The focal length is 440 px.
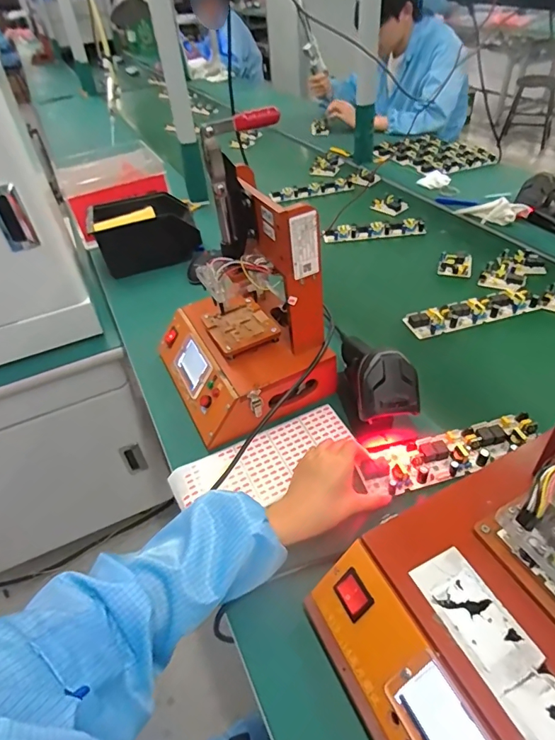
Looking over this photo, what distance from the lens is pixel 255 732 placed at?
533 mm

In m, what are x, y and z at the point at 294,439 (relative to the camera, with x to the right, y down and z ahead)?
(0.023, 0.097, 0.621)

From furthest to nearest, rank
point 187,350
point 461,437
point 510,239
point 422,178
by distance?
point 422,178, point 510,239, point 187,350, point 461,437

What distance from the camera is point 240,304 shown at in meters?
0.714

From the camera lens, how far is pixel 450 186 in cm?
118.9

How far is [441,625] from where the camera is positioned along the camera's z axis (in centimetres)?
35.3

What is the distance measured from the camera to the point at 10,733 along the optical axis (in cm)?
19.0

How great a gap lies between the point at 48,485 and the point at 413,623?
96.4 centimetres

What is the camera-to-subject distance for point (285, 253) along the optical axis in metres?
0.537

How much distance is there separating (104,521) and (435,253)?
1059mm

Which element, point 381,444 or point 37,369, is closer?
point 381,444

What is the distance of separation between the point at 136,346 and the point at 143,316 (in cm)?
6.8

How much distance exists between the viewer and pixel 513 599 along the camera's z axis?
35.8 cm

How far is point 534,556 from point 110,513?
107.1 centimetres

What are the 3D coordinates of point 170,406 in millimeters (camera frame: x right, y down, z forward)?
(-245, 82, 1011)

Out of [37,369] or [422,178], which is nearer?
[37,369]

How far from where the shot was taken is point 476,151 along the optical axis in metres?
1.343

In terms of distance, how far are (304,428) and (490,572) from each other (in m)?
0.306

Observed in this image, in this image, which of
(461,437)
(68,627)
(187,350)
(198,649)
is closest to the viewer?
(68,627)

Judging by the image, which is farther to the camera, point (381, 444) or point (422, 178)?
point (422, 178)

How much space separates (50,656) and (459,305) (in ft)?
2.475

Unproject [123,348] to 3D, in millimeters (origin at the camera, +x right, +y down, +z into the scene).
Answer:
(-322, -44, 926)

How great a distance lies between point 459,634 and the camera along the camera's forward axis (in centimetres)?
34.6
